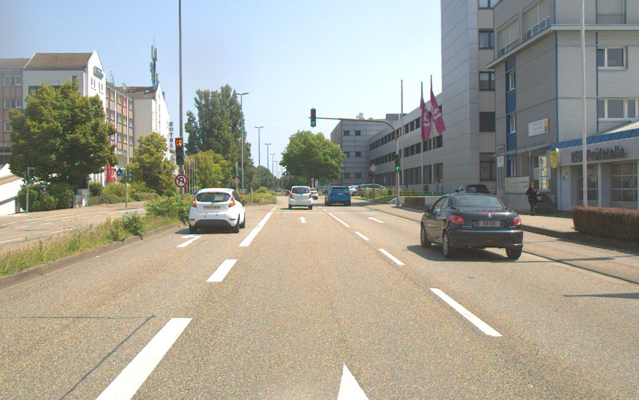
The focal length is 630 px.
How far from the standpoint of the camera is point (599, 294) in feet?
29.9

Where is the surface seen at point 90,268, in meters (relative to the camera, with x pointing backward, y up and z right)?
(-11.91, -1.24, -4.33)

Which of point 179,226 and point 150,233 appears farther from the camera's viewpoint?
point 179,226

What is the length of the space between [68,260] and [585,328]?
938 cm

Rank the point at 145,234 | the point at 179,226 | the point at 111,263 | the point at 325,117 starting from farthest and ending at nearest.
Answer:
the point at 325,117
the point at 179,226
the point at 145,234
the point at 111,263

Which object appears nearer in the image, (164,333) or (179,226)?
(164,333)

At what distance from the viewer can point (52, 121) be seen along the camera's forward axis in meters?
52.5

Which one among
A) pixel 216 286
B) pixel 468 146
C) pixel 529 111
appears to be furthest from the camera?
pixel 468 146

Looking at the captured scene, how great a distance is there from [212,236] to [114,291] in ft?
33.0

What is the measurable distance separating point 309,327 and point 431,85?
159 feet

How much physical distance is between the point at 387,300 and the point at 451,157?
5128 centimetres

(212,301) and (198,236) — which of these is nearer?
(212,301)

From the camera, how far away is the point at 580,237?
17.2 meters

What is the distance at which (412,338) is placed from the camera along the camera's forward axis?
6403mm

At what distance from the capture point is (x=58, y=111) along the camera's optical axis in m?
53.6

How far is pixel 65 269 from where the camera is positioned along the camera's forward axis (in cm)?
1166

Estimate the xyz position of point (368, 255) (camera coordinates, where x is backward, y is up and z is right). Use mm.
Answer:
(-14114, -1177, 1087)

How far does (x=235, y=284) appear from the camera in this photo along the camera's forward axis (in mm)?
9925

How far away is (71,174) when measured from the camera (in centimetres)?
5400

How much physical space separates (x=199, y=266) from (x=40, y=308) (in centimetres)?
435

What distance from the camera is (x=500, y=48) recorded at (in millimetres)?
45559

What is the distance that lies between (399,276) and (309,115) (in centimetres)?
3214

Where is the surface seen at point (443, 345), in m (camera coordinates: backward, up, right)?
(-6.18, -1.35, 1.21)
